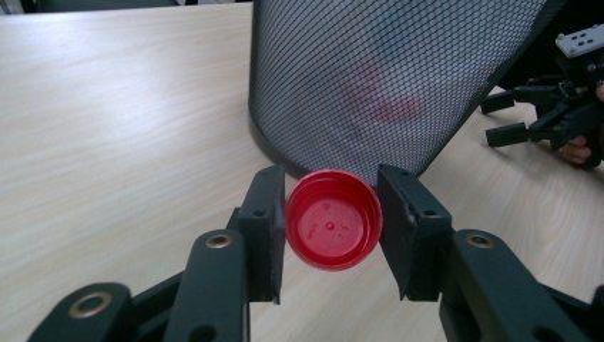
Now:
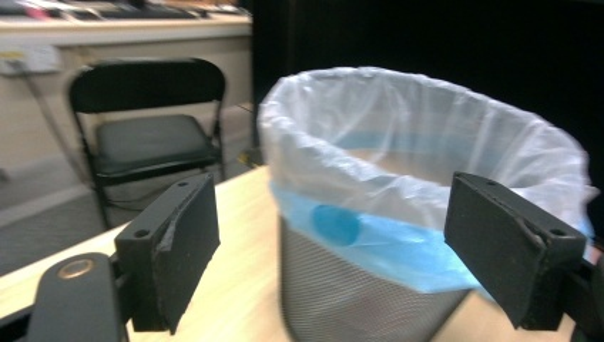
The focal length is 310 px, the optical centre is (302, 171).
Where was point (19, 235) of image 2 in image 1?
out of view
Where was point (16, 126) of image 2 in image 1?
out of view
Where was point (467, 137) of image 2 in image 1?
out of view
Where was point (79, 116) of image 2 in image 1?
out of view
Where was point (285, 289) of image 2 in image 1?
[256, 68]
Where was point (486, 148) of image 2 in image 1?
out of view
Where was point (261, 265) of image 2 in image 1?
[228, 79]
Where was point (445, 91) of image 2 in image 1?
out of view
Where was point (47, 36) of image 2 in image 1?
out of view
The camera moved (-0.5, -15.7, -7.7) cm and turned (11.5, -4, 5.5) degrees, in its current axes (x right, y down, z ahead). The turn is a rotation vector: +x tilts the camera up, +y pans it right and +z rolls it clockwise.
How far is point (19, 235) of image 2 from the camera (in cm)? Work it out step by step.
Same point in image 1: out of view, so can't triangulate
Depth by eye ≈ 124.0 cm
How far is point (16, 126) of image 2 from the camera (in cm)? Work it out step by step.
Same point in image 1: out of view, so can't triangulate
Depth by eye ≈ 118.1 cm
